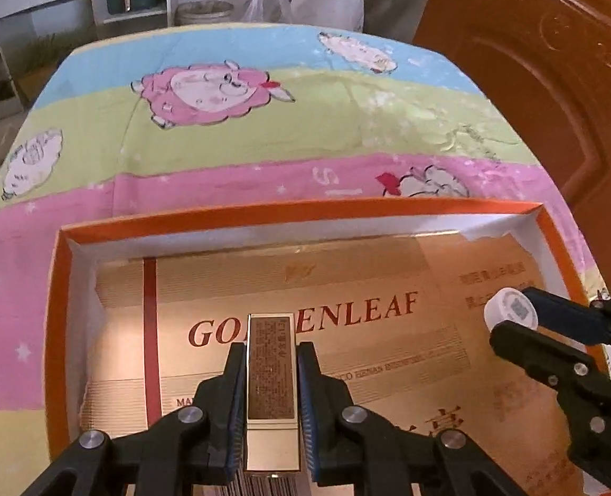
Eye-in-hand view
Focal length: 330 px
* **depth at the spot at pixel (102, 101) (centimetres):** 21.4
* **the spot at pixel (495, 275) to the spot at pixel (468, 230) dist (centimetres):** 3.4
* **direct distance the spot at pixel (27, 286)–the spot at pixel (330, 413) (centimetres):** 16.1
